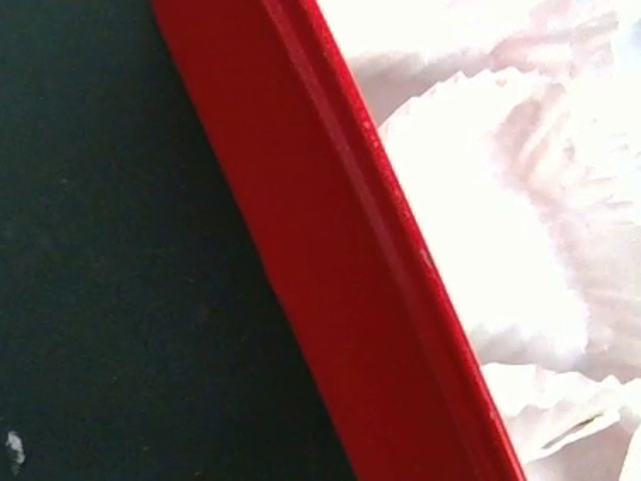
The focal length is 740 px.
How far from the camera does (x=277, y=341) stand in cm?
14.6

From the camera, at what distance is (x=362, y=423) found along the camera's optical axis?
0.13 metres

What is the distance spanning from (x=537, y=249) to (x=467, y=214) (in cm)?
1.5

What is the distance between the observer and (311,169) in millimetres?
110

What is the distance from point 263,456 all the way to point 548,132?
0.08 meters

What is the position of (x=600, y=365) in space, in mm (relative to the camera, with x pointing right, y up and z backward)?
(51, -24, -145)

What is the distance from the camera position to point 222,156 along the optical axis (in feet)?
0.47

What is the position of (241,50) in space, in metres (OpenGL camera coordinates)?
(-0.012, 0.029, -0.115)

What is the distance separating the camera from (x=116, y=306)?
139 mm

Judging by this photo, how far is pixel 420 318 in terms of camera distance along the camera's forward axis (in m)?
0.10

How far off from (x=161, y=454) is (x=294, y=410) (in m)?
0.03

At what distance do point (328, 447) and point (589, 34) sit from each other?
0.10 meters

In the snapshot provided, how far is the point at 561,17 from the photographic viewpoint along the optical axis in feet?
0.51

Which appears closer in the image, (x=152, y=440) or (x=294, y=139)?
(x=294, y=139)

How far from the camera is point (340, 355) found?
129mm

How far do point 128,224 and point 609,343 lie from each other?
93mm

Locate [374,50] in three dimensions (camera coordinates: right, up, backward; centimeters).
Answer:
(0.9, 3.6, -14.7)

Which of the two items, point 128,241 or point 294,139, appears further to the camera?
point 128,241

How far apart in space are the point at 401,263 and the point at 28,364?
0.08 meters

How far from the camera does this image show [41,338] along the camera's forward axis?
0.13m
